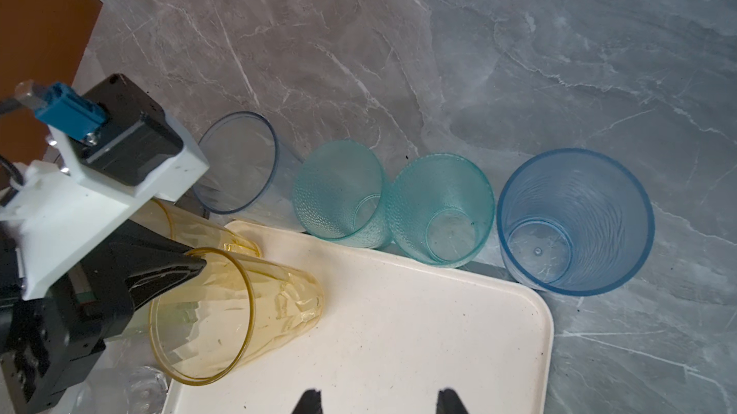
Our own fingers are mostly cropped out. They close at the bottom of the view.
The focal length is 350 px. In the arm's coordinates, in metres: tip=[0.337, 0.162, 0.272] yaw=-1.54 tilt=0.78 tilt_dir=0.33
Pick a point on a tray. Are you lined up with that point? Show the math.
Tray: pixel (418, 330)
Where the gripper would land if it went straight down: (457, 338)
Offset right in the picture: about -0.038 m
Offset up in the picture: about 0.007 m
Picture right, in the arm's axes = (cos(yaw), sin(yaw)) = (cos(-1.54), sin(-1.54)) = (0.031, -1.000)
Picture up, in the arm's axes = (-sin(yaw), cos(yaw)) = (1.000, 0.031)
Move = offset right * picture right + offset up * picture up = -0.038 * (0.031, -1.000) + 0.007 * (1.000, 0.031) = (0.006, 0.038) m
Target = tip + move = (0.337, 0.162) + (0.006, 0.038) = (0.343, 0.200) m
Distance to move = sqrt(0.006^2 + 0.038^2) = 0.038 m
Lined up (within 0.02 m)? 0.038 >= 0.02, so no
